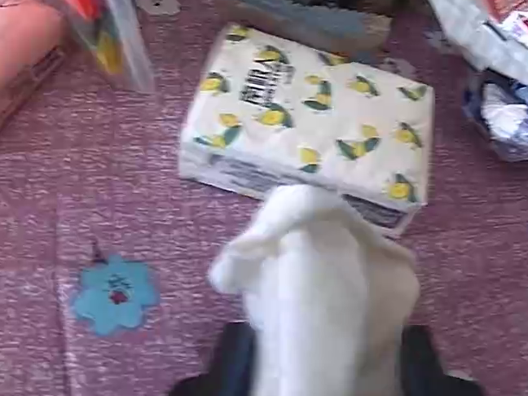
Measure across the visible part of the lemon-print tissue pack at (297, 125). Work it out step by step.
Actual span ≈ 7.2 cm
Opposite edges: (195, 96), (429, 164)
Apparent span = sqrt((429 - 195)^2 + (164 - 96)^2) = 244 px
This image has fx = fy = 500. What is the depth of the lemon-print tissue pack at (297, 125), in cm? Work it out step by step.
Depth = focal length * actual span / apparent span = 500 * 7.2 / 244 = 14.8 cm
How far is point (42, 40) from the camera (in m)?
0.14
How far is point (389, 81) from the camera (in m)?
0.16
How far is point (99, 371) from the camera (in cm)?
11.3
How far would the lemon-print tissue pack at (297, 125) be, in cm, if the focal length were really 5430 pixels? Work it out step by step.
Depth = focal length * actual span / apparent span = 5430 * 7.2 / 244 = 160.2 cm
